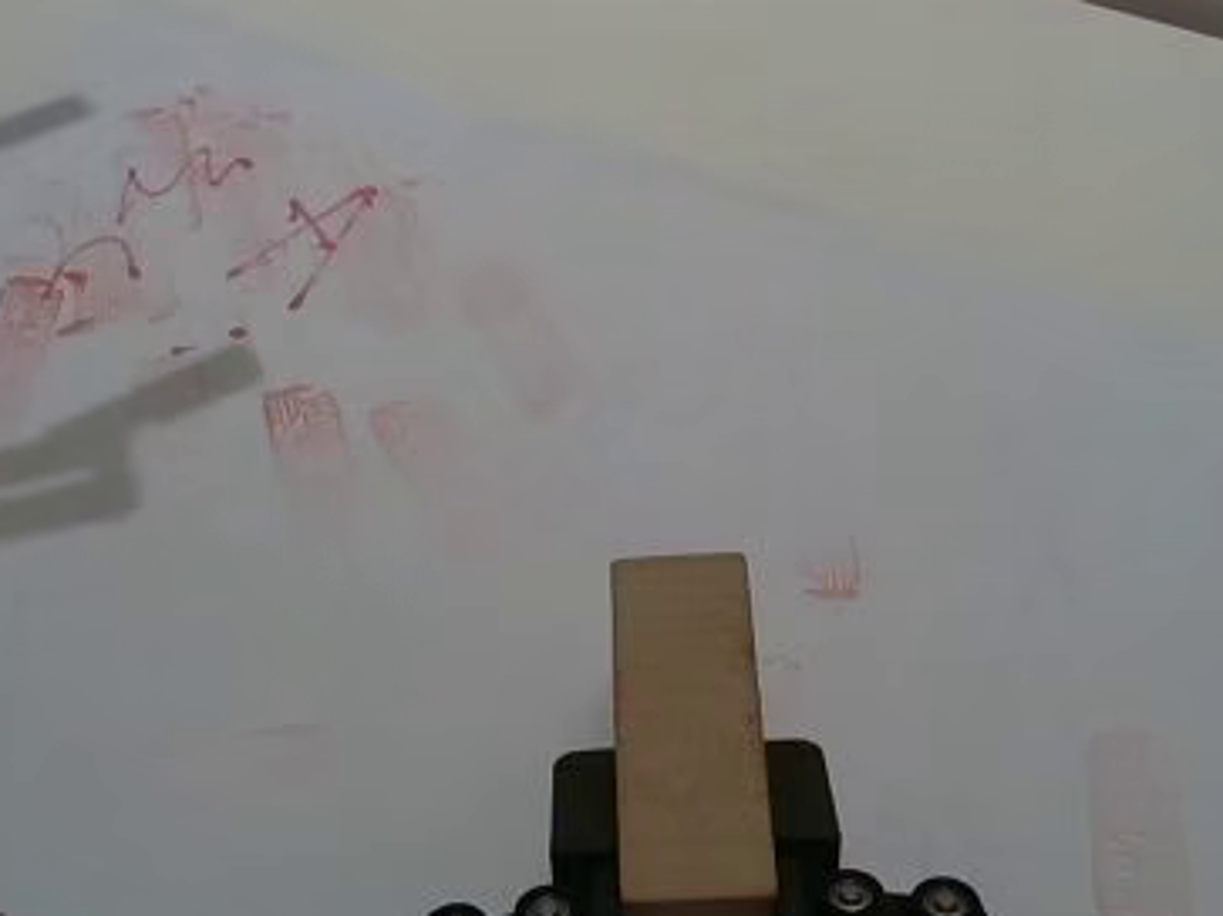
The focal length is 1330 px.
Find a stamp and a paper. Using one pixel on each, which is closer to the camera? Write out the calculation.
Stamp: at (692, 732), depth ≈ 15.9 cm
Paper: at (998, 422), depth ≈ 21.6 cm
Comparison: 15.9 < 21.6
Answer: stamp
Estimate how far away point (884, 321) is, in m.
0.227
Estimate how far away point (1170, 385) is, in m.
0.219
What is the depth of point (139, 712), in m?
0.197
